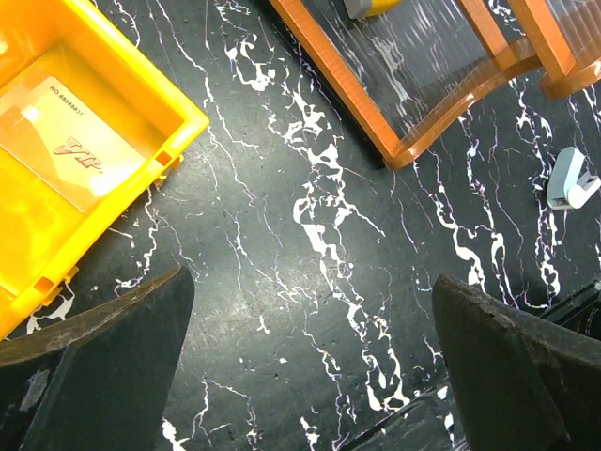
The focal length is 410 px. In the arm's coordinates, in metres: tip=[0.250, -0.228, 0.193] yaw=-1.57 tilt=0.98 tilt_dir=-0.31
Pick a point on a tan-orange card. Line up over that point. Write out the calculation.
Tan-orange card: at (39, 121)
Spot straight below the gripper: (216, 259)
Error right in the picture: about -0.117 m
Error up in the picture: about 0.092 m
Picture right, in the arm's axes = (cos(yaw), sin(yaw)) = (cos(-1.57), sin(-1.57)) = (0.001, -1.000)
Picture up, in the arm's axes = (-sin(yaw), cos(yaw)) = (1.000, 0.001)
Move = error right * picture right + error up * picture up = -0.117 * (0.001, -1.000) + 0.092 * (1.000, 0.001) = (0.092, 0.117) m
Target = tip + move = (0.250, -0.228) + (0.092, 0.117) = (0.342, -0.111) m
Length of the move = sqrt(0.092^2 + 0.117^2) = 0.149 m
Already lined up (within 0.02 m)? 0.149 >= 0.02, so no
